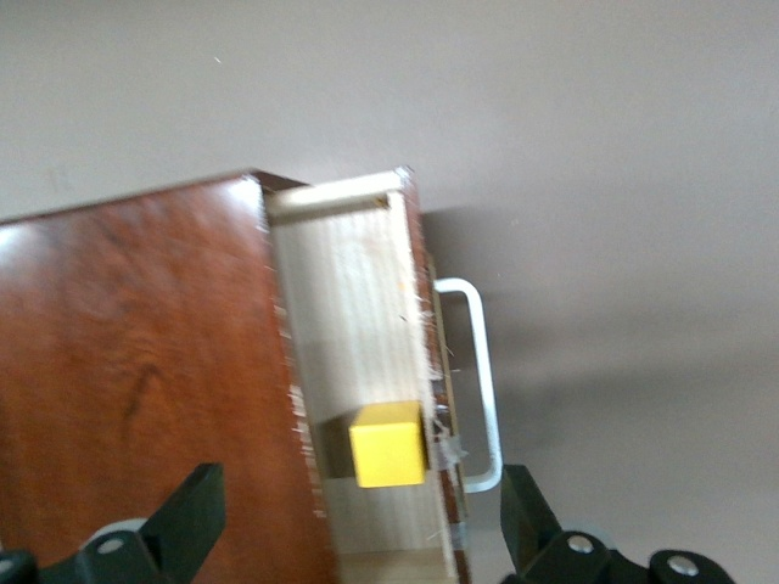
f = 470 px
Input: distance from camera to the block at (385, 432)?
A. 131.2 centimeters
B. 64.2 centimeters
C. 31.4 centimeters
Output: C.
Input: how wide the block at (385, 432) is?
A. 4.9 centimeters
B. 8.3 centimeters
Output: A.
